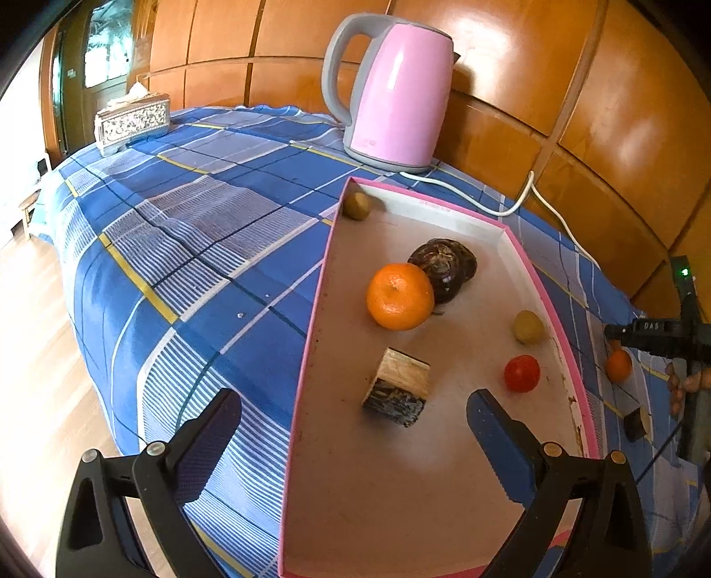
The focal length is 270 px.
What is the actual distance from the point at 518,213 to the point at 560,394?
0.375 meters

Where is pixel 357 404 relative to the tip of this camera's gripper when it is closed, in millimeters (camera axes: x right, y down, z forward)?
(3, 15, 5)

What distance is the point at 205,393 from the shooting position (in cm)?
12.5

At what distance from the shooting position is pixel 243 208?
9.23 inches

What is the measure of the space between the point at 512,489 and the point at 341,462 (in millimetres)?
79

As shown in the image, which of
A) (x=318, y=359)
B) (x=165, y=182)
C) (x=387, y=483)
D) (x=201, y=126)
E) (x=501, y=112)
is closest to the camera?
(x=387, y=483)

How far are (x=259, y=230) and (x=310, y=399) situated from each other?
0.150 metres

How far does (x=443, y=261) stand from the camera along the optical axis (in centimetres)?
17.9

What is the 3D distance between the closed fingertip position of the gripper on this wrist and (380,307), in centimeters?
4.6

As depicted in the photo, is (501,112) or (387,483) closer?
(387,483)

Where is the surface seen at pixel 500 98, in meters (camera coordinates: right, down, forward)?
(0.275, -0.395, 0.338)

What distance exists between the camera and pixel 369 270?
0.204 m

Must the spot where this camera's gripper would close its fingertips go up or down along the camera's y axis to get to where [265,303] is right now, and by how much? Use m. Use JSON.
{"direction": "up", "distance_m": 0.039}

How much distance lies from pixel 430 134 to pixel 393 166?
79mm

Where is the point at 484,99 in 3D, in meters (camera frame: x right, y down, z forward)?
(0.249, -0.396, 0.356)

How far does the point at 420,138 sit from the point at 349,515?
423mm

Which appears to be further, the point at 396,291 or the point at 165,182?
the point at 165,182

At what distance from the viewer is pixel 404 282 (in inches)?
5.97

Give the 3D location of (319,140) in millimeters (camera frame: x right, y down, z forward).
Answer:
(-58, -295, 408)

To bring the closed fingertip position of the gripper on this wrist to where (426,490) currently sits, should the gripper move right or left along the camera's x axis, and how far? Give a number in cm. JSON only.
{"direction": "right", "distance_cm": 3.7}

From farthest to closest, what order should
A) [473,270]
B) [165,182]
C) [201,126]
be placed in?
[201,126]
[165,182]
[473,270]

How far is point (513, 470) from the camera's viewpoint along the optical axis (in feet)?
0.207

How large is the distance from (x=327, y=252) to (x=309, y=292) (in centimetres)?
3.0

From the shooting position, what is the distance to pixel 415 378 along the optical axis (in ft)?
0.388

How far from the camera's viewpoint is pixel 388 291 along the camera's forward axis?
0.501ft

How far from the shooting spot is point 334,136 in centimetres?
43.2
